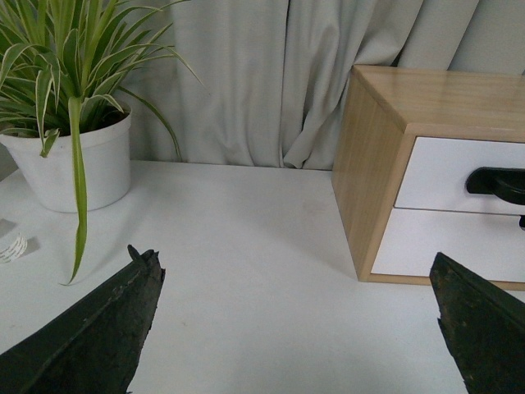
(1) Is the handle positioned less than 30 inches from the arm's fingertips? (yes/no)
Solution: Yes.
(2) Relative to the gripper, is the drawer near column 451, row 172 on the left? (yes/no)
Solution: No.
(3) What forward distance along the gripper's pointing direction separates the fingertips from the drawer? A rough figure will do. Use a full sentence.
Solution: In the gripper's forward direction, the gap from the tips to the drawer measures 8 inches.
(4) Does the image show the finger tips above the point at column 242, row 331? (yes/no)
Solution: Yes.
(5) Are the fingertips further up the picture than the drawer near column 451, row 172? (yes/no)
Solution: No.
